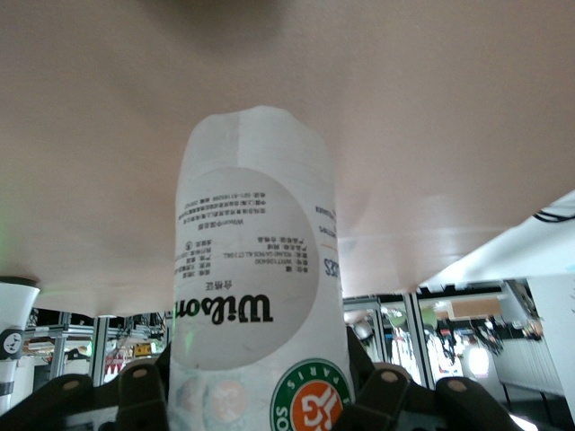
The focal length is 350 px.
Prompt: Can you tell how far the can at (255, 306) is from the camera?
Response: approximately 109 millimeters

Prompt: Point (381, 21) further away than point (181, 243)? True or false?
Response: true

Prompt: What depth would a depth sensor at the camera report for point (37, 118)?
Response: approximately 244 millimeters

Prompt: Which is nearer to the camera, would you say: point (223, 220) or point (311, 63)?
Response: point (223, 220)

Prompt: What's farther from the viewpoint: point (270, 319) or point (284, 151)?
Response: point (284, 151)

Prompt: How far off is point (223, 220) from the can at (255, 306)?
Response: approximately 31 millimeters

